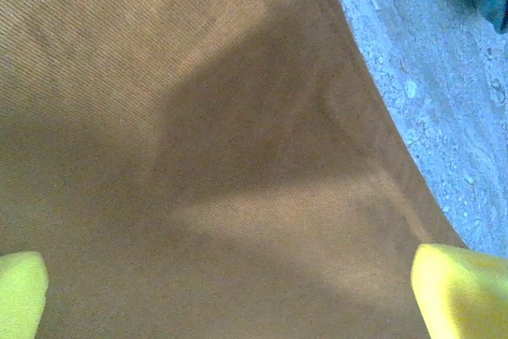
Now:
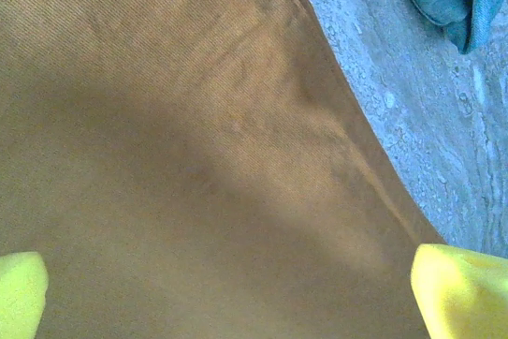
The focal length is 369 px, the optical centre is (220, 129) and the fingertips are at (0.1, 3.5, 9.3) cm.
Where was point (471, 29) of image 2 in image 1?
out of view
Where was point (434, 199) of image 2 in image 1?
[460, 203]
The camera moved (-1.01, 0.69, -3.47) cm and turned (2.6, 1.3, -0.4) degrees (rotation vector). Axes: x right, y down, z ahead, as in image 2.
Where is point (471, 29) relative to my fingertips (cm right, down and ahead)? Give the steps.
Match in image 1: out of view, so can't triangulate
Depth by eye ~ 24.2 cm
Right of the camera ~ 16.7 cm
Down from the camera ~ -6.7 cm
From the fingertips = (right, down, depth) - fingertips = (16.7, -6.7, 24.2) - (0.1, 3.5, 9.3) = (16.6, -10.2, 14.9) cm
Is that point where the fingertips would close? no
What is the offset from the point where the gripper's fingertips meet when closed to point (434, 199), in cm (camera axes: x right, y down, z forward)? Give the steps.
Match in image 1: (460, 203)
Lens distortion: small
Without the rotation = (460, 203) rotated by (-2.6, -1.3, 0.4) degrees = (450, 221)
Disparity in y = 221 - 199 = 22 px
Pixels from centre = 221 - 129 = 92 px
Depth = (focal length * move down - pixels from centre * move ahead) / disparity = (369 * 0.69 - 92 * (-3.47)) / 22 = (254.61 - (-319.24)) / 22 = 573.85 / 22 = 26.1 cm
Right of the camera ~ 15.3 cm
Down from the camera ~ 5.0 cm
From the fingertips = (right, down, depth) - fingertips = (15.3, 5.0, 26.1) - (0.1, 3.5, 9.3) = (15.2, 1.5, 16.8) cm
Is that point where the fingertips would close? no
